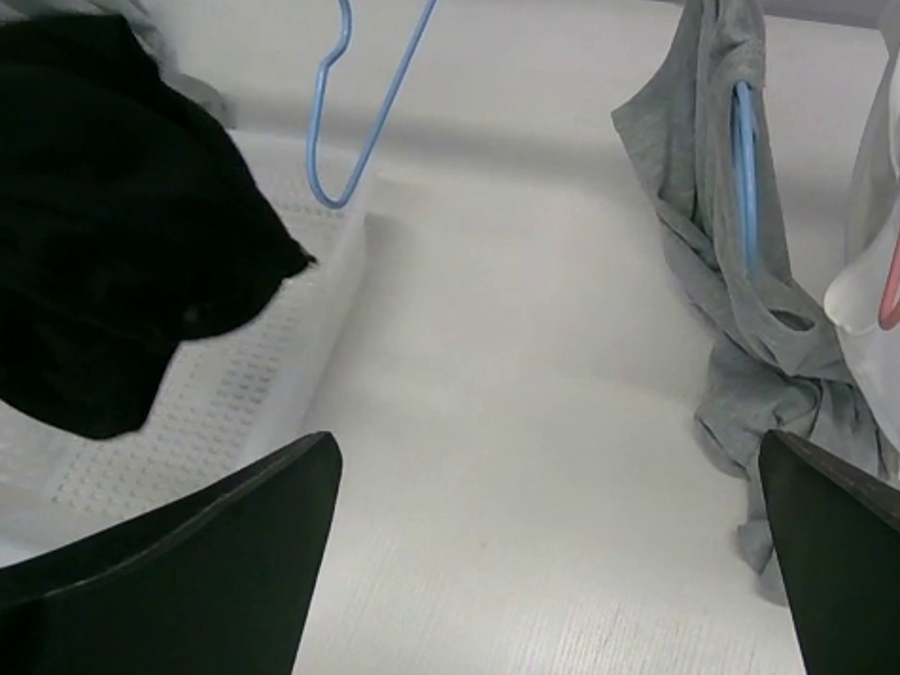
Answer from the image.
Is the black garment seen at (116, 235) on the left or right of the gripper as seen in the photo?
1: left
2: right
-> 1
please estimate depth for the grey cloth seen at (677, 155)
1: 53.1 cm
2: 5.3 cm
3: 11.5 cm
4: 24.7 cm
-> 1
From the wrist camera, does the grey cloth seen at (677, 155) show up left or right of the gripper?
1: right
2: left
-> 1
Along the line the hand is pointing, how far ahead of the fingertips does the black garment seen at (116, 235) lie?
1: 15.0 cm
2: 9.7 cm
3: 23.0 cm
-> 1
